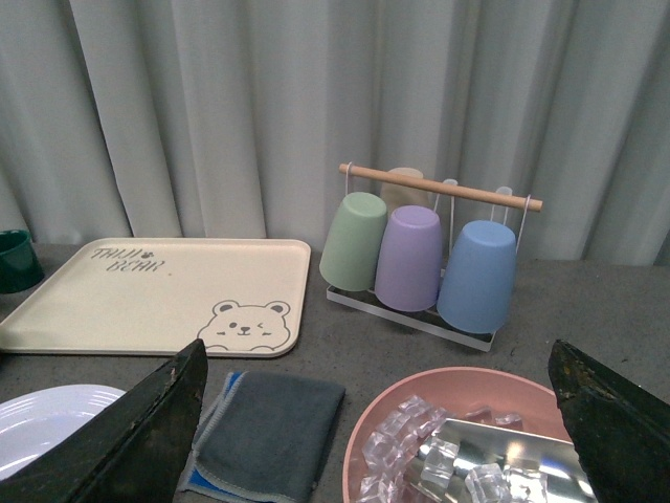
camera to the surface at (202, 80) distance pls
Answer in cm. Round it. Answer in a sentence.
The camera is separated from the surface at (202, 80) by 56 cm.
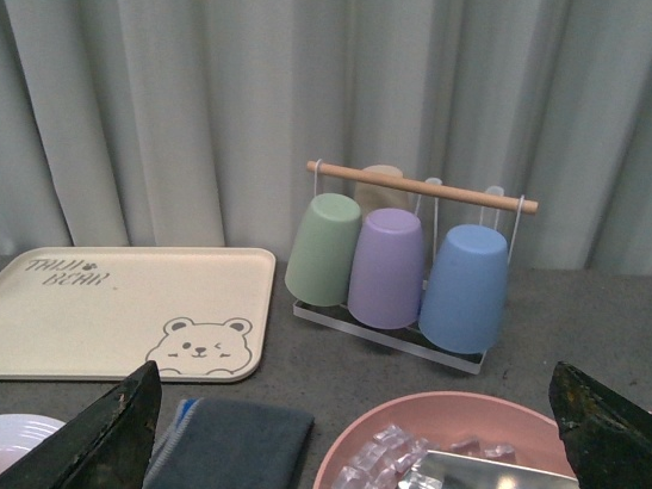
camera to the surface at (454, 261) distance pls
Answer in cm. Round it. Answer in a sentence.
The camera is separated from the surface at (454, 261) by 43 cm.
